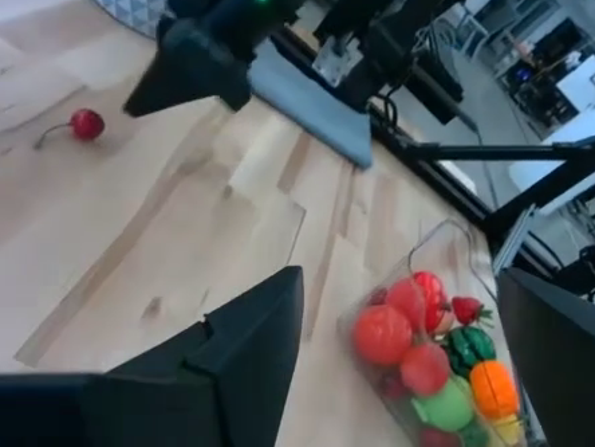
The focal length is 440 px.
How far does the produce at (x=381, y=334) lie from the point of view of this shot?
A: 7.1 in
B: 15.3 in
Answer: B: 15.3 in
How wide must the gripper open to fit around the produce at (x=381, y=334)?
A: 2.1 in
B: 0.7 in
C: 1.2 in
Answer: A: 2.1 in
